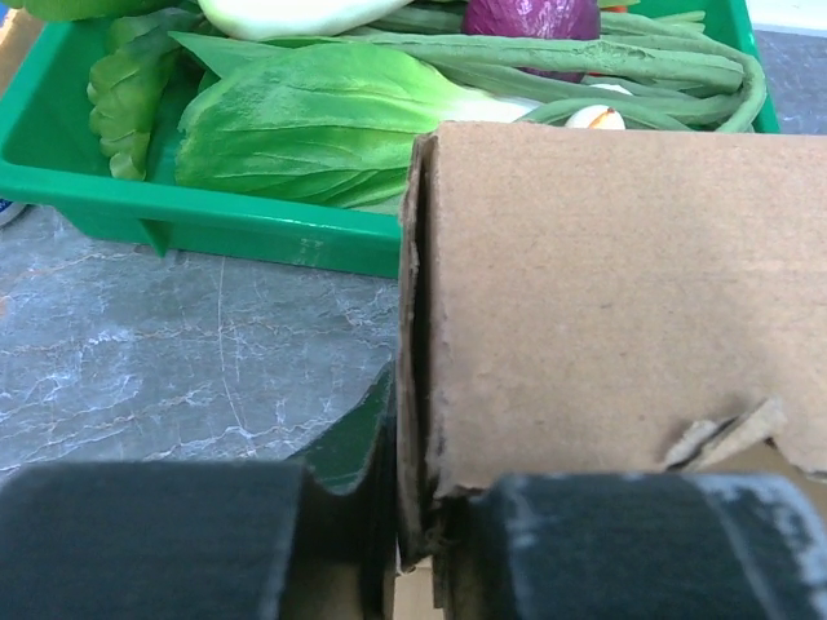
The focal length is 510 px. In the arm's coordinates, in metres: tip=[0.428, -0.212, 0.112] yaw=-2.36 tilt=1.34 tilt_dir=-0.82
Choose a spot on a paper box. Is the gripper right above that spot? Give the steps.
Paper box: at (615, 289)
Going straight down, the gripper lands at: (413, 377)
Offset right in the image: about 0.021 m
Offset up in the image: about -0.013 m, after correcting for the viewing angle (in raw pixels, the point is above the landing spot)
Image right, in the arm's axes = (cos(yaw), sin(yaw)) = (cos(-2.36), sin(-2.36)) = (-0.710, -0.704)
Image up, in the arm's axes = (-sin(yaw), cos(yaw)) = (0.704, -0.710)
Move = offset right * image right + offset up * image up = 0.021 * (-0.710, -0.704) + (-0.013) * (0.704, -0.710) = (-0.024, -0.006) m
Goal = tip + move = (0.428, -0.212) + (-0.024, -0.006) = (0.404, -0.218) m
Distance to move = sqrt((-0.024)^2 + (-0.006)^2) = 0.025 m
Lined up (within 0.02 m)? 0.025 >= 0.02, so no
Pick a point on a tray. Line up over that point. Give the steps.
Tray: at (211, 218)
Going straight down, the gripper lands at: (413, 377)
Offset right in the image: about -0.077 m
Offset up in the image: about 0.077 m
Image right, in the arm's axes = (cos(yaw), sin(yaw)) = (cos(-2.36), sin(-2.36)) = (-0.710, -0.704)
Image up, in the arm's axes = (-sin(yaw), cos(yaw)) = (0.704, -0.710)
Move = offset right * image right + offset up * image up = -0.077 * (-0.710, -0.704) + 0.077 * (0.704, -0.710) = (0.109, 0.000) m
Goal = tip + move = (0.428, -0.212) + (0.109, 0.000) = (0.537, -0.212) m
Distance to move = sqrt(0.109^2 + 0.000^2) = 0.109 m
Lined up before moving (within 0.02 m)? 0.109 >= 0.02, so no
